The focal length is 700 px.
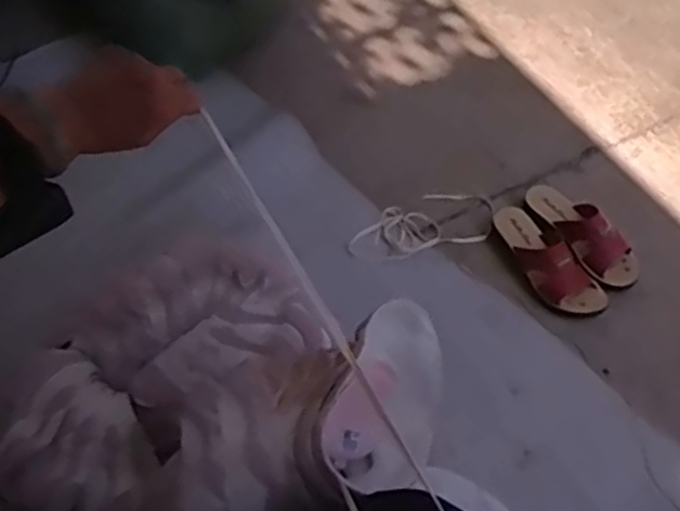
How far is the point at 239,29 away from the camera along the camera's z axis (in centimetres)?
131.2

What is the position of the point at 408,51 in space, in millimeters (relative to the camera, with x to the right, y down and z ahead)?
(147, -436, 1504)

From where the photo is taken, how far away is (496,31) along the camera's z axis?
1.531 metres

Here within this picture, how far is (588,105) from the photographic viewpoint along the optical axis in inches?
54.75

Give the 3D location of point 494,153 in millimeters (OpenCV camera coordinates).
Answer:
(290, -192, 1322)

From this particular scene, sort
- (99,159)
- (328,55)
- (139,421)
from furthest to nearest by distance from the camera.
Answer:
1. (328,55)
2. (99,159)
3. (139,421)

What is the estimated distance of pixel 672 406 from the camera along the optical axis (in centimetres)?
102.8

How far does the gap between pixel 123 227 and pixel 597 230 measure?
2.583 feet

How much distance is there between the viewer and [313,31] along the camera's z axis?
1517 mm

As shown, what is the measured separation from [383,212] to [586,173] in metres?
0.382

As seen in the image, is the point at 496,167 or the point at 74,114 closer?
the point at 74,114

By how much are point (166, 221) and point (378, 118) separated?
0.462 m

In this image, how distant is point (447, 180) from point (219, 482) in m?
0.762

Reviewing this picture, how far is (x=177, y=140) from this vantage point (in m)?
1.184

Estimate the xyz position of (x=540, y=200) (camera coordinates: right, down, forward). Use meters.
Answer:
(0.338, -0.092, 1.183)

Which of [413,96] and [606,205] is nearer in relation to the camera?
[606,205]

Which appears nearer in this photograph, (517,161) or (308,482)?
(308,482)

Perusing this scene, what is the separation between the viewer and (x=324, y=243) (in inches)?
46.63

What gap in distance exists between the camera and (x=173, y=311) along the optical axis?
0.969 m

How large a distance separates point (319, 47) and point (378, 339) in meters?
0.945

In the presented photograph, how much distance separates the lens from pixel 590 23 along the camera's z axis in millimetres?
1564

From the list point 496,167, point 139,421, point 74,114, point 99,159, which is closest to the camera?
point 74,114

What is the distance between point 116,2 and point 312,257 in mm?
640
